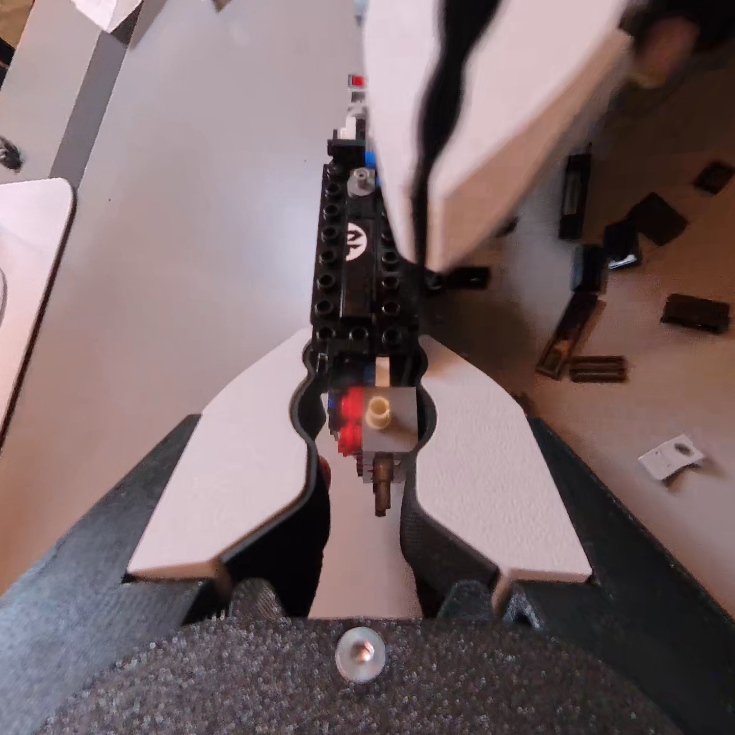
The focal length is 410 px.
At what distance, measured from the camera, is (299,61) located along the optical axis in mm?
234

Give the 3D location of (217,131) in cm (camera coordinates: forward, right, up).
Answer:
(25.2, -9.2, 14.3)

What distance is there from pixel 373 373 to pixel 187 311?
16.6 cm

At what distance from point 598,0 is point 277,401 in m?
0.10

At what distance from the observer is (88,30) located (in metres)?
0.35

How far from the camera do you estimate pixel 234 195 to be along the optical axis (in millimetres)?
235

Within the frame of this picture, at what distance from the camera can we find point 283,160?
22.4 centimetres

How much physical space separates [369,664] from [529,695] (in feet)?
0.06

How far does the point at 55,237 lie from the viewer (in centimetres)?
29.7

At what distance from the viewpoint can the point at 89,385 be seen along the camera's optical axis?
0.25m

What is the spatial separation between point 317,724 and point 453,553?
0.03 metres

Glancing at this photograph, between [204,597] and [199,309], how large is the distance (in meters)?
0.19

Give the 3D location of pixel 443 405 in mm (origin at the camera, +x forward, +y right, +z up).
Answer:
(95, 17, -9)

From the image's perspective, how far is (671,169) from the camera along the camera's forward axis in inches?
5.66

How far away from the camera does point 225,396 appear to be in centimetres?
9.7

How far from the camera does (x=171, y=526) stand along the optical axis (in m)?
0.07

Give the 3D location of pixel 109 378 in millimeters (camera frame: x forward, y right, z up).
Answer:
(248, -156, -7)
